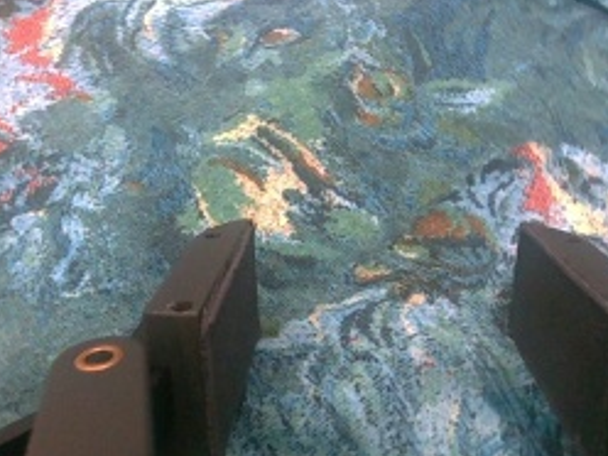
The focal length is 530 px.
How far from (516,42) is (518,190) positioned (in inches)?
2.02

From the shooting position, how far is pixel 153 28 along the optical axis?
0.501 ft

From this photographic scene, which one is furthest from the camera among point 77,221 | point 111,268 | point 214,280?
point 77,221

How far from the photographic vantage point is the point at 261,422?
91 millimetres

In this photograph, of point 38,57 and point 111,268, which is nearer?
point 111,268

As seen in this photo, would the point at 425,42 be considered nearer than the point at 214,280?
No

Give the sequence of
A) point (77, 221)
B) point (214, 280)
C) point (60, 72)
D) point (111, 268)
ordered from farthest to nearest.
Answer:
point (60, 72) > point (77, 221) > point (111, 268) > point (214, 280)

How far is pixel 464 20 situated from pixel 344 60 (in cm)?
4.0

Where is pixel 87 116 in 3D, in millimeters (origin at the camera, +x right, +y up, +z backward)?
(-54, 28, -138)

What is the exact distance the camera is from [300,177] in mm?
128

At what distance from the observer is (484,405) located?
9.7cm

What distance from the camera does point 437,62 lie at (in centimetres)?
14.7

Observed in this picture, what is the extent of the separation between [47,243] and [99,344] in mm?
60

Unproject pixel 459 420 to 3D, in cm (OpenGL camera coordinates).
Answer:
(3.1, -3.8, -10.3)

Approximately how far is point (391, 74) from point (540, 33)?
5.0 centimetres

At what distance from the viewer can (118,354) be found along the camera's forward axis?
70 mm

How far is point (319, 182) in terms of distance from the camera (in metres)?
0.13

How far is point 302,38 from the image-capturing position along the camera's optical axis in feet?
0.50

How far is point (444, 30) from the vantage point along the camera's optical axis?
0.502 feet

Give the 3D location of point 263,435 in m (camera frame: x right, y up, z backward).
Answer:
(-0.007, -0.036, -0.092)

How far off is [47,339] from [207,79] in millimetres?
80

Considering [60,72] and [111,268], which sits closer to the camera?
[111,268]
